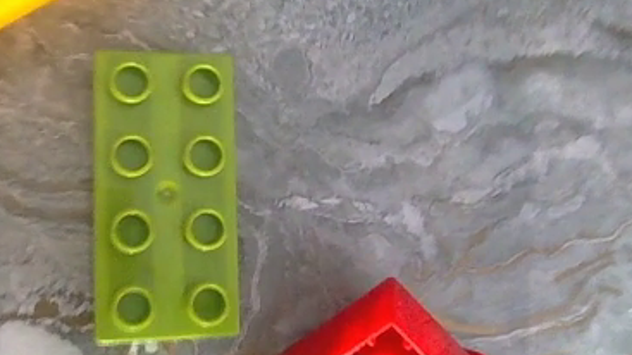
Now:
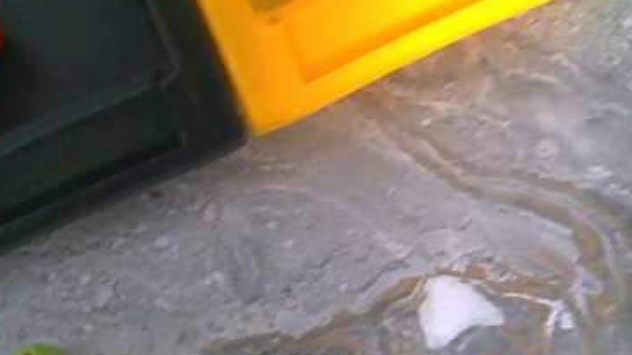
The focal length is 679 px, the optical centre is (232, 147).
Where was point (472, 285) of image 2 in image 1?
[44, 325]
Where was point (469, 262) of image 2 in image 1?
[38, 300]
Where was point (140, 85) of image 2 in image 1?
out of view
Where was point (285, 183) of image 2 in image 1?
out of view
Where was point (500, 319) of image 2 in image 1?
out of view
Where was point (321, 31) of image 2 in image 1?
out of view
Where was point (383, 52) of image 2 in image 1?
out of view
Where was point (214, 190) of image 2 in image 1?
out of view
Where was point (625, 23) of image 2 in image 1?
out of view
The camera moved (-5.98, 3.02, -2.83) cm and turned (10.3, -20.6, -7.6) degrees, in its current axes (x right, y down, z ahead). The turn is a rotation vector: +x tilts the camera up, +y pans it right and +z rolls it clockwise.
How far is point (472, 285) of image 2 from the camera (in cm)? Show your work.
Same point in image 1: (44, 325)
Lens distortion: small
With the camera's turn undone = (44, 325) rotated by (-10.3, 20.6, 7.6) degrees = (258, 443)
Parallax in x = 258 - 472 = -214 px
Pixels from centre = 258 - 232 = 26 px
Depth = (focal length * move right - pixels from centre * move ahead) / parallax = (679 * (-5.98) - 26 * (-2.83)) / (-214) = (-4060.42 - (-73.58)) / (-214) = -3986.84 / (-214) = 18.6 cm
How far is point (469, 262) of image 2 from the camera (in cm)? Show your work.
Same point in image 1: (38, 300)
Lens distortion: small
With the camera's turn undone = (38, 300) rotated by (-10.3, 20.6, 7.6) degrees = (257, 415)
Parallax in x = 257 - 469 = -212 px
Pixels from centre = 257 - 232 = 25 px
Depth = (focal length * move right - pixels from centre * move ahead) / parallax = (679 * (-5.98) - 25 * (-2.83)) / (-212) = (-4060.42 - (-70.75)) / (-212) = -3989.67 / (-212) = 18.8 cm
